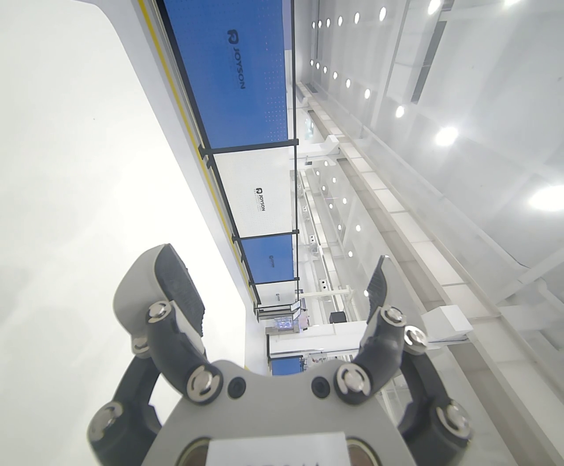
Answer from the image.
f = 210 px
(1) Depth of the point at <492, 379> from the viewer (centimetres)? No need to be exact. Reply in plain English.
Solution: The point at <492, 379> has a depth from the camera of 249 centimetres.
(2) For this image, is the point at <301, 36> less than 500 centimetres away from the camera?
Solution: No.
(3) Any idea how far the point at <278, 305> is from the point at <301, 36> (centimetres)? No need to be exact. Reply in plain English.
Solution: The point at <278, 305> and the point at <301, 36> are 879 centimetres apart.
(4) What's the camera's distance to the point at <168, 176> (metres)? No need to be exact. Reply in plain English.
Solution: The point at <168, 176> appears at a camera distance of 0.41 metres.
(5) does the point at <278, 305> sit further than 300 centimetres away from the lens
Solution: Yes.
